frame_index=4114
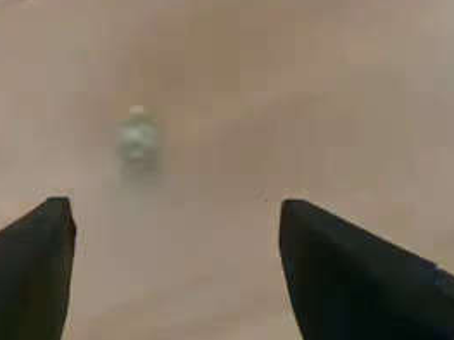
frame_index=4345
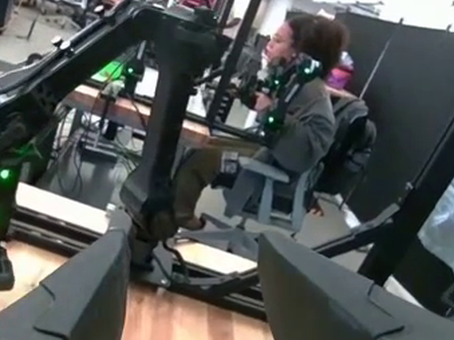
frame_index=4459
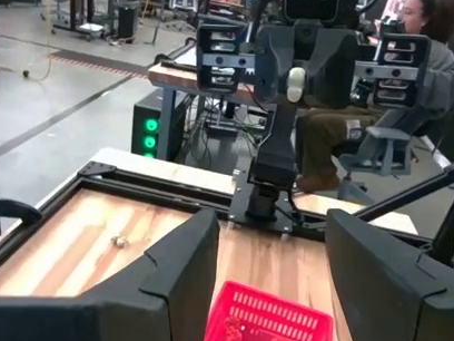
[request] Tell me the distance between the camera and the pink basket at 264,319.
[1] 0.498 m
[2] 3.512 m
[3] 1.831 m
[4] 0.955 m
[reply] [1] 0.498 m
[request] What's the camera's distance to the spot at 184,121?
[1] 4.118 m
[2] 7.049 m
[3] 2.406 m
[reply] [3] 2.406 m
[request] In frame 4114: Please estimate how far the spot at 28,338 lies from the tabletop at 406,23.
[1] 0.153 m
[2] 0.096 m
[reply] [1] 0.153 m
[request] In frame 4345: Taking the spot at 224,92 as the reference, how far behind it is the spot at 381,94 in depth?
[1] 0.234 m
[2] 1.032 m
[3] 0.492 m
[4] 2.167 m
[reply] [4] 2.167 m
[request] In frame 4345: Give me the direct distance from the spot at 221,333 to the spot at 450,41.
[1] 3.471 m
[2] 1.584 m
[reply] [1] 3.471 m
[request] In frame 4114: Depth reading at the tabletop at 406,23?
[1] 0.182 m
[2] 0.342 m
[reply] [1] 0.182 m
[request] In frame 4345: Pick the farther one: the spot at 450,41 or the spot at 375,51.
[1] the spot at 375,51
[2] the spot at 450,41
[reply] [1] the spot at 375,51
